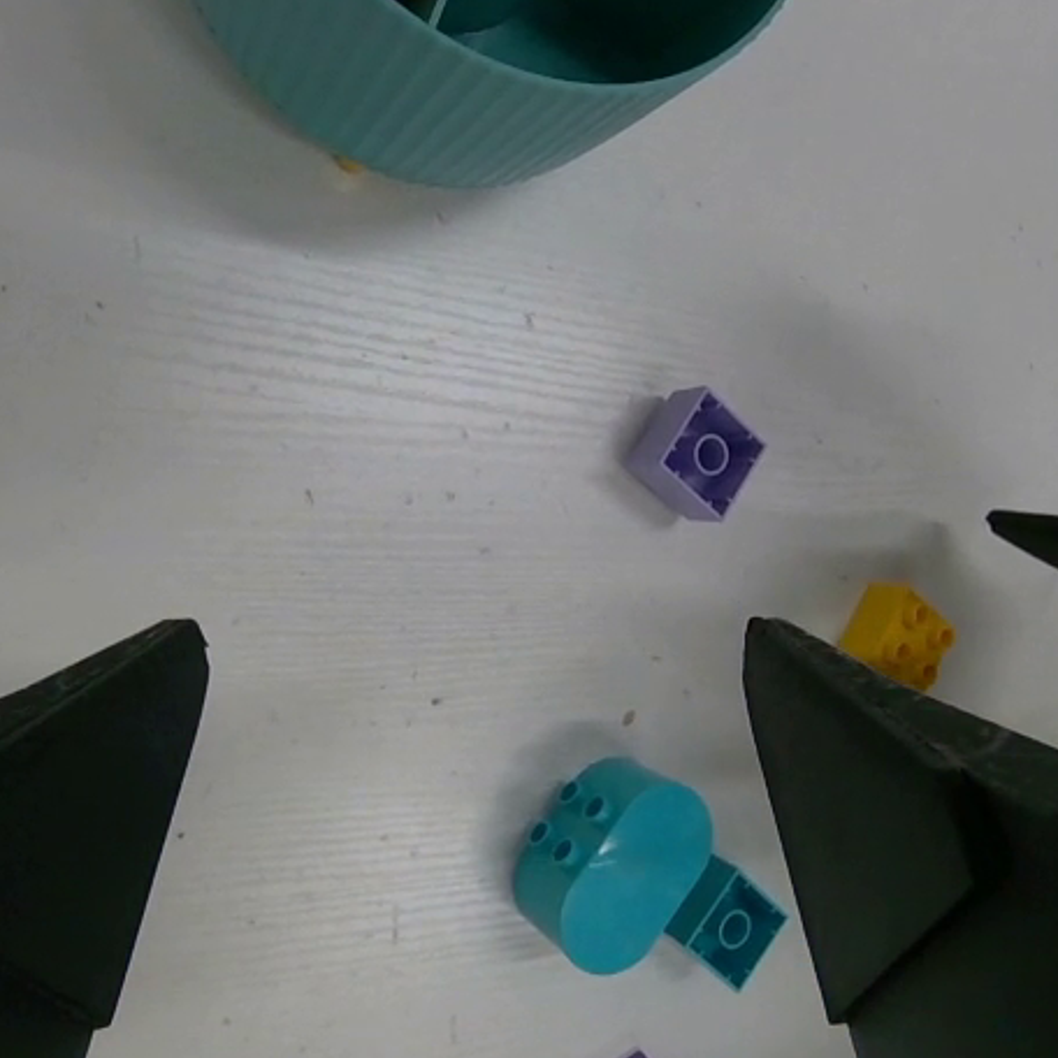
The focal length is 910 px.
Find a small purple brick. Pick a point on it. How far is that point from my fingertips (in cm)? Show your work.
Where the fingertips would meet: at (467, 638), depth ≈ 14.9 cm
Small purple brick: at (694, 455), depth ≈ 29.2 cm
Forward = object depth - fingertip depth = 29.2 - 14.9 = 14.3 cm
Right of the fingertips ≈ 6.7 cm
Down from the fingertips ≈ -4.3 cm
Straight-line distance = sqrt(forward^2 + right^2 + down^2) = sqrt(14.3^2 + 6.7^2 + (-4.3)^2) = 16.4 cm
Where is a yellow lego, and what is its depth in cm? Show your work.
Position in the image: (896, 632)
Edges: (857, 611), (942, 654)
Size in pixels = sqrt((942 - 857)^2 + (654 - 611)^2) = 95 px
Actual size ≈ 3.6 cm
Distance from the camera = focal length * actual size / size in pixels = 910 * 3.6 / 95 = 34.5 cm
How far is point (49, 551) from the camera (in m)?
0.235
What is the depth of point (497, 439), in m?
0.286
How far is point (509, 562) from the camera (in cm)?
29.0
